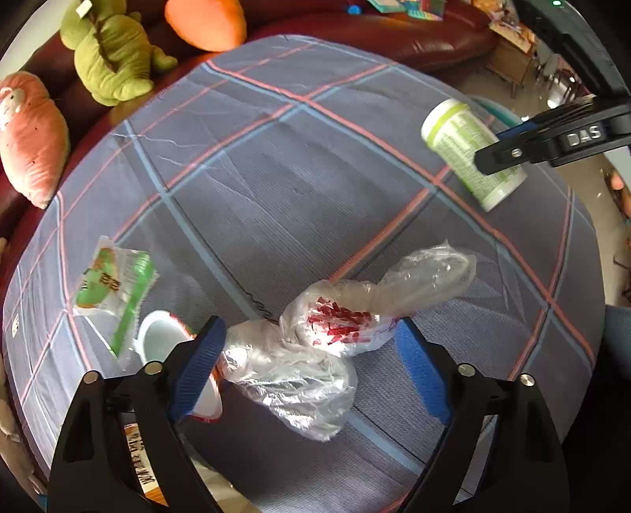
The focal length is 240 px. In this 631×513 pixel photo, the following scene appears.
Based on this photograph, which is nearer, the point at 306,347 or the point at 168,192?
the point at 306,347

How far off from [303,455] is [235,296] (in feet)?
0.37

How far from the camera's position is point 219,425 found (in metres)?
0.12

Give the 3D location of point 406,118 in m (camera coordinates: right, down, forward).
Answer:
(0.101, -0.142, 0.207)

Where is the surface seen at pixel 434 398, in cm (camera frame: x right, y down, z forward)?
(4.4, 4.9, 6.5)

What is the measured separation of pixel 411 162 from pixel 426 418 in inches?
7.70

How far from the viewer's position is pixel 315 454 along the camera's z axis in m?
0.11

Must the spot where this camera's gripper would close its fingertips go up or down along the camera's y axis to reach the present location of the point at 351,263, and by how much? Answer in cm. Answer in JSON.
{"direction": "up", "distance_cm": 3.1}

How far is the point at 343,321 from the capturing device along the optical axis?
0.357ft

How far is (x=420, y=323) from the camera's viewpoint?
5.38 inches

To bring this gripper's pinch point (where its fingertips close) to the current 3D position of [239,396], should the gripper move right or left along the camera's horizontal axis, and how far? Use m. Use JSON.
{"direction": "left", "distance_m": 0.042}

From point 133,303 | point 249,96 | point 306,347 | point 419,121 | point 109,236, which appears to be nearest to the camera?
point 306,347

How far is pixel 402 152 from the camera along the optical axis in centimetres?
19.0

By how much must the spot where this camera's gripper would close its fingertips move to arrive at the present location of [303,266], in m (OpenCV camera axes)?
(-0.003, -0.029, 0.026)

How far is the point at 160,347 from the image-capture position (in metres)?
0.12

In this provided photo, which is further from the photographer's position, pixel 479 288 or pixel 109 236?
pixel 109 236

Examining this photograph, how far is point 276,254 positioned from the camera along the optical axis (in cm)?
16.1

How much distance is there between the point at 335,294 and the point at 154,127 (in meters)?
0.32

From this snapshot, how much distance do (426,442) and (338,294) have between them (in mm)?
117

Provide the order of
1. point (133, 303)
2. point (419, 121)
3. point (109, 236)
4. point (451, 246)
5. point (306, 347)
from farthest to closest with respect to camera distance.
point (419, 121) → point (109, 236) → point (451, 246) → point (133, 303) → point (306, 347)

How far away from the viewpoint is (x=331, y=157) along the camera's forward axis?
0.19 meters

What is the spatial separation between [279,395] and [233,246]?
4.10 inches

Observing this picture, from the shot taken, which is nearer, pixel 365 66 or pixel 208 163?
pixel 208 163

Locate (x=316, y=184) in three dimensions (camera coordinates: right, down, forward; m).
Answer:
(0.006, -0.056, 0.181)

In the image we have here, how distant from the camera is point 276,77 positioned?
25.6 centimetres

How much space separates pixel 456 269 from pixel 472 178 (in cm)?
9.1

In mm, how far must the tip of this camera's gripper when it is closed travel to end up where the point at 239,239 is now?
77
